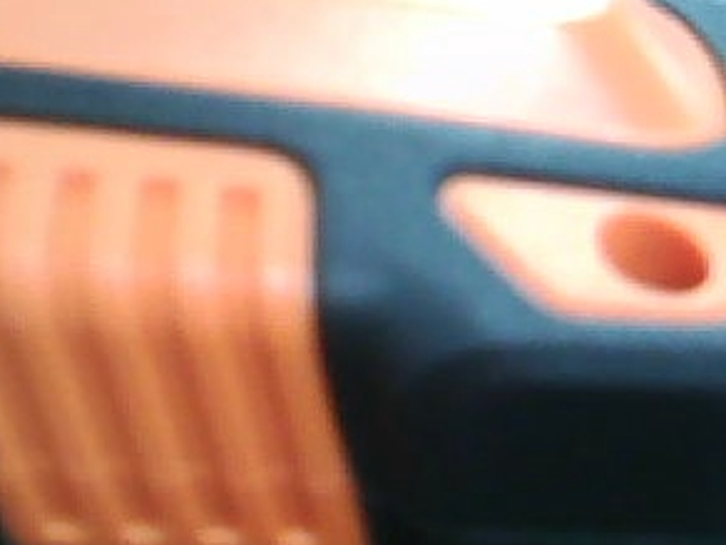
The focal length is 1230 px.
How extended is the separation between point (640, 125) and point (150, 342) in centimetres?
2.9

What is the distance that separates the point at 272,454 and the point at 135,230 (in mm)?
13

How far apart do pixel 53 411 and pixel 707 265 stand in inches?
1.32

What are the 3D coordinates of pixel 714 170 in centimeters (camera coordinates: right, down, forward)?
(1.9, -0.6, 6.6)

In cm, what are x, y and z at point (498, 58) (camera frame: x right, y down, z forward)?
(0.8, -1.3, 7.1)

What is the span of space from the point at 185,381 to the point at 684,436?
24 millimetres

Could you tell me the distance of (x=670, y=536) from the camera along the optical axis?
2.45 inches

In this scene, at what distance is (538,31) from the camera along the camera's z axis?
0.074 m

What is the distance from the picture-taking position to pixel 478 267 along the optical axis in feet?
0.197

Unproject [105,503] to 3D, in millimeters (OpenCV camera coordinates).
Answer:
(-13, 12, 66)

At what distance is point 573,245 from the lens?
0.203 ft

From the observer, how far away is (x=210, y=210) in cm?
6.2

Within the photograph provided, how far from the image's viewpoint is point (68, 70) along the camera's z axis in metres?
0.068

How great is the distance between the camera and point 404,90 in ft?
0.222

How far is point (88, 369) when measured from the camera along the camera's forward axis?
62 millimetres

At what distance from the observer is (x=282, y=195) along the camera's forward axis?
6.2 cm
